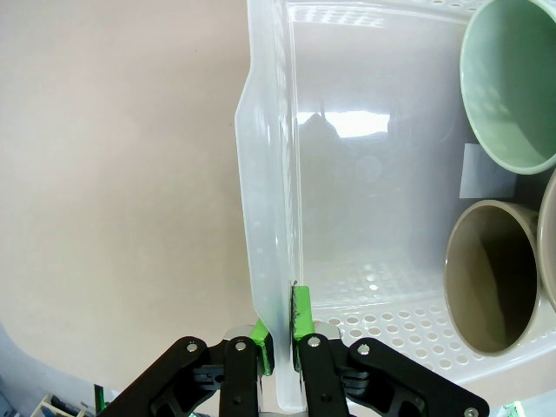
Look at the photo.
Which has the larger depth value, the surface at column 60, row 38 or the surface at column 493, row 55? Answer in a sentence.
I think the surface at column 60, row 38.
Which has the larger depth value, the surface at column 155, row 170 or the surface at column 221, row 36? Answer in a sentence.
I think the surface at column 155, row 170.
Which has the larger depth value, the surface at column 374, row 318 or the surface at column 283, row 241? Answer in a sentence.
I think the surface at column 374, row 318.
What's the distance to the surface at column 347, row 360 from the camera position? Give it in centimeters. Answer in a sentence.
It's 9.6 centimetres away.
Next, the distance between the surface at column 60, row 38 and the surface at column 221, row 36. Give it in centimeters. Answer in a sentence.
I'd say 14.2 centimetres.
